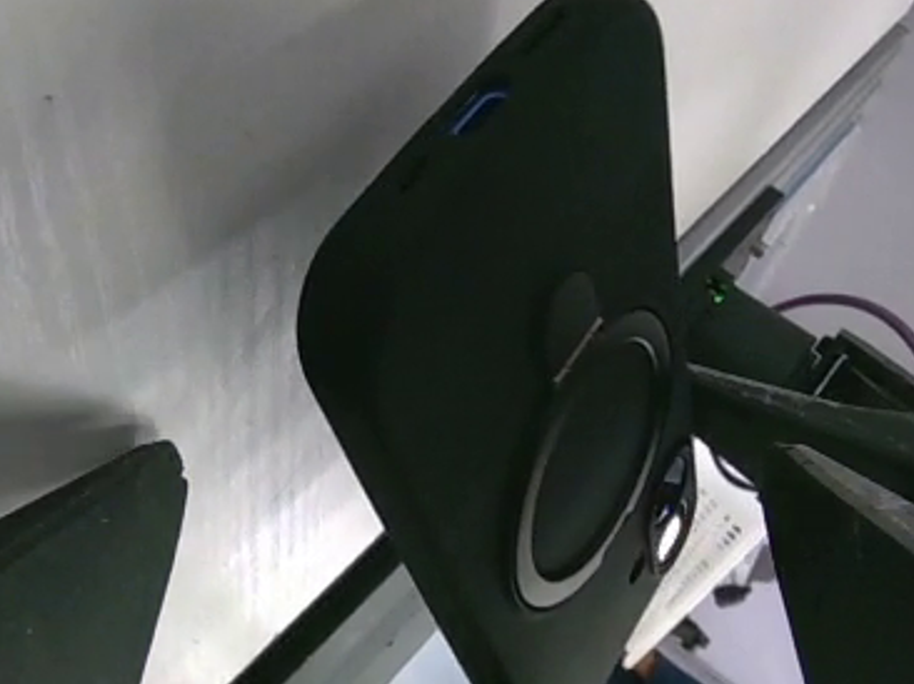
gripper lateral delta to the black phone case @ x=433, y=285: 0.4 cm to the left
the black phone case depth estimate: 11.9 cm
